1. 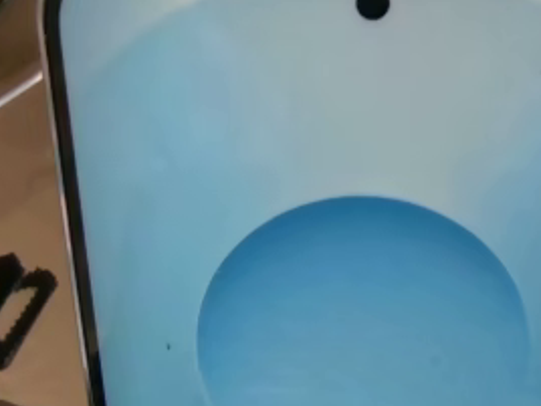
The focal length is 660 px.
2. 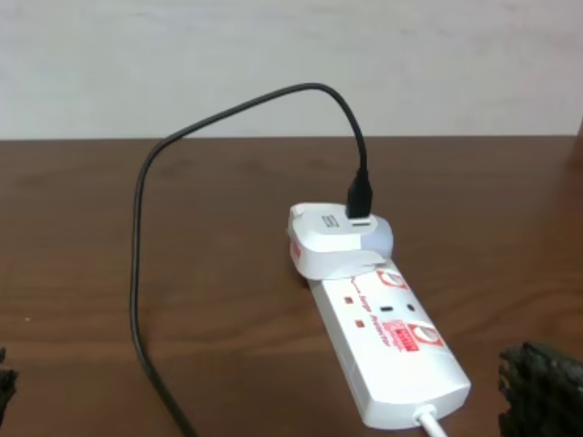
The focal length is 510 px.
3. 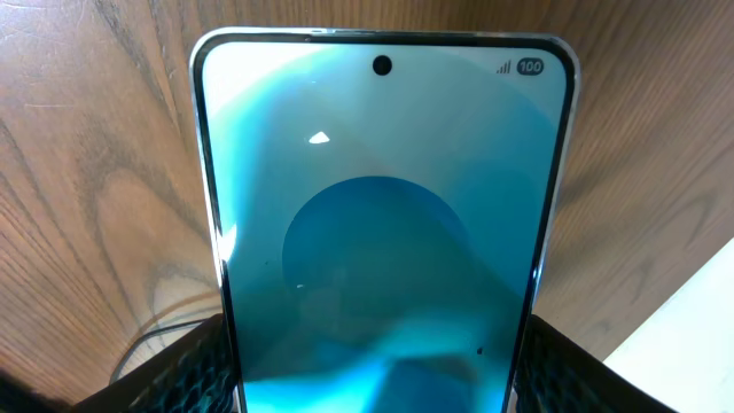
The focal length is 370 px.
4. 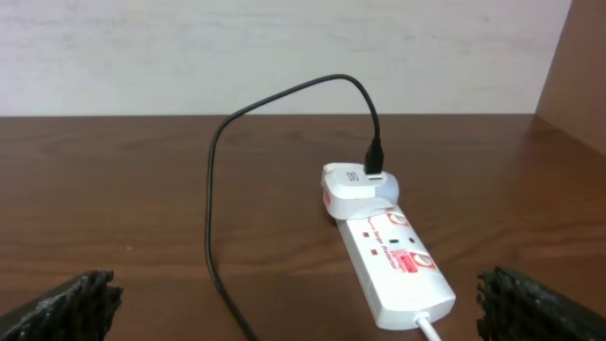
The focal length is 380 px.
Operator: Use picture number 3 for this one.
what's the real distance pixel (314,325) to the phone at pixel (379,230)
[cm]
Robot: approximately 2.9 centimeters
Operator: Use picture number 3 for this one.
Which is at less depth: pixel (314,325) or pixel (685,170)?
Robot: pixel (314,325)
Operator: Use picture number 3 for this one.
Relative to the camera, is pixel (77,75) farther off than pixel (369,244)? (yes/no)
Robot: yes
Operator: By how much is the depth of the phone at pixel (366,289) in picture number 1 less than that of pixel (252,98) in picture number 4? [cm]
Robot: 52.8 centimeters
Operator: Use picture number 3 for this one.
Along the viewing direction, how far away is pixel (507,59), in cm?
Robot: approximately 6.6 centimeters
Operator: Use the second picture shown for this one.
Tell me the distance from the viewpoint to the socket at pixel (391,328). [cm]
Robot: approximately 31.4 centimeters
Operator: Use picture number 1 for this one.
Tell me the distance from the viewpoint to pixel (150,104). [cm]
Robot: approximately 7.5 centimeters
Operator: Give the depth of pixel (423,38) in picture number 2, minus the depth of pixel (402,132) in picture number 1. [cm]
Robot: 54.1 centimeters
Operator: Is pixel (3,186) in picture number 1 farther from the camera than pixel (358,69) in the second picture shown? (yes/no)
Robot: yes
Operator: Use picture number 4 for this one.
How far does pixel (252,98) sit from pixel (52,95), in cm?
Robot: approximately 30.2 centimeters
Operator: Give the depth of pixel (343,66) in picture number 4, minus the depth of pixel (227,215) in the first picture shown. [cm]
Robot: 52.7 centimeters
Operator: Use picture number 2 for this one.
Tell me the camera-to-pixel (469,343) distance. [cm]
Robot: approximately 34.7 centimeters
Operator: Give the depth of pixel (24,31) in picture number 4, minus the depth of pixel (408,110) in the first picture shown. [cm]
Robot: 42.9 centimeters
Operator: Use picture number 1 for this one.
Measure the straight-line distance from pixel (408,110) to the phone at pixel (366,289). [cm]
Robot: approximately 2.2 centimeters
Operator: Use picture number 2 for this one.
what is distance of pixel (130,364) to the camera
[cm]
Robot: approximately 30.3 centimeters
